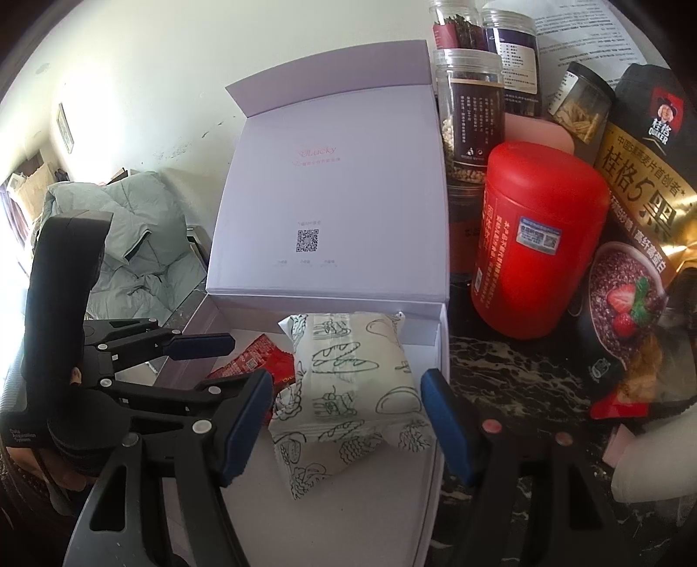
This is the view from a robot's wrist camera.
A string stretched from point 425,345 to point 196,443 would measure 0.198 m.
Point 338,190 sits 0.213 m from the camera.
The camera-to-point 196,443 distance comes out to 0.063 m.
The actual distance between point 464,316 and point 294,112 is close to 0.284 m.
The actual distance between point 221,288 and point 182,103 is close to 0.565 m.
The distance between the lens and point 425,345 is 0.225 m.
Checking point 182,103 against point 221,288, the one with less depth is point 221,288.
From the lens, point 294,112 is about 0.242 m away.
